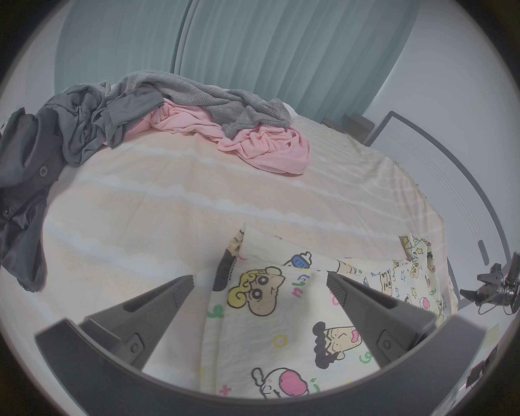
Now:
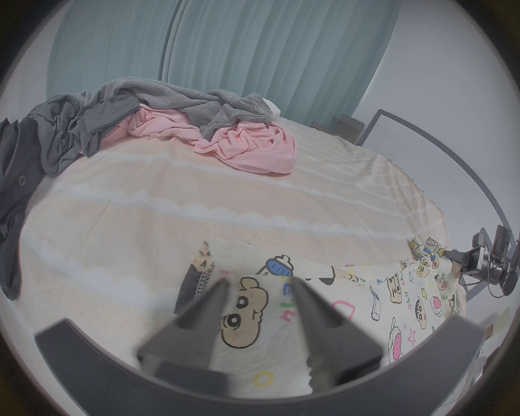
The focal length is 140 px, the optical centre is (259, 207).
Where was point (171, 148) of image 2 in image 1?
[196, 144]
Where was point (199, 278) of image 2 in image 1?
[233, 261]
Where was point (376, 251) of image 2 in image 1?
[373, 249]
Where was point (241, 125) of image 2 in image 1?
[263, 128]
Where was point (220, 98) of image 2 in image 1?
[242, 99]
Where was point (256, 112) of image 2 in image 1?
[278, 117]
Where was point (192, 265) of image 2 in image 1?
[227, 250]
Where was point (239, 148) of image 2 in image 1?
[261, 149]
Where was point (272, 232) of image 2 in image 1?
[288, 226]
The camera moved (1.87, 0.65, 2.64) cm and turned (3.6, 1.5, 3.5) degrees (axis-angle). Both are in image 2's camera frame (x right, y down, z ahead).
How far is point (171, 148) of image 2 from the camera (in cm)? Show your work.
Match in image 1: (196, 144)
Lens distortion: too large to triangulate
Depth ≈ 18.2 cm
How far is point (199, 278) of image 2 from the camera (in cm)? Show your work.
Match in image 1: (233, 261)
Lens distortion: too large to triangulate
Depth ≈ 8.2 cm
